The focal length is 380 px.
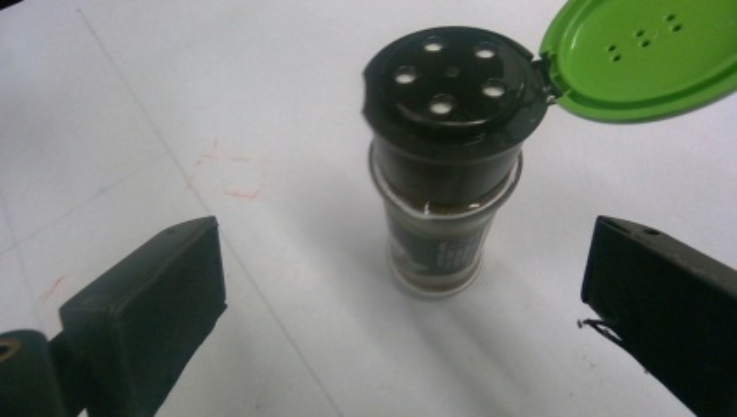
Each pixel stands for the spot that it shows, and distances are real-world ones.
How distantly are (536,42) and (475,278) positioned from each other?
0.157 meters

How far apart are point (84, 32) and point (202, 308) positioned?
1.032 feet

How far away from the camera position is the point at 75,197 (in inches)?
8.34

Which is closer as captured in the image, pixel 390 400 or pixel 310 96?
pixel 390 400

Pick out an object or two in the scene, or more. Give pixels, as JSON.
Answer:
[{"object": "green flip lid", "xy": [640, 52]}]

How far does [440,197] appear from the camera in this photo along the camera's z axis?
0.310ft

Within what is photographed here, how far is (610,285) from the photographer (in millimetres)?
85

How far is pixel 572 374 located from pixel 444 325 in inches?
1.99

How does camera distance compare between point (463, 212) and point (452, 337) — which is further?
point (452, 337)

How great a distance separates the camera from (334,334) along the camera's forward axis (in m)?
0.161

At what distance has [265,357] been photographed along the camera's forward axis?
0.159 metres

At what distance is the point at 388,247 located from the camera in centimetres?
17.5

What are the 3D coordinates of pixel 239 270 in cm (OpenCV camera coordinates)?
(-6.1, 3.0, 18.0)

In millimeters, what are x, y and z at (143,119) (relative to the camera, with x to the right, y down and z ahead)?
(-141, -56, 236)

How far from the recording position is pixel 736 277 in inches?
2.55

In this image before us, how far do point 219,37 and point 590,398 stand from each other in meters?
0.296

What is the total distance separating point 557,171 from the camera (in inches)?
7.30
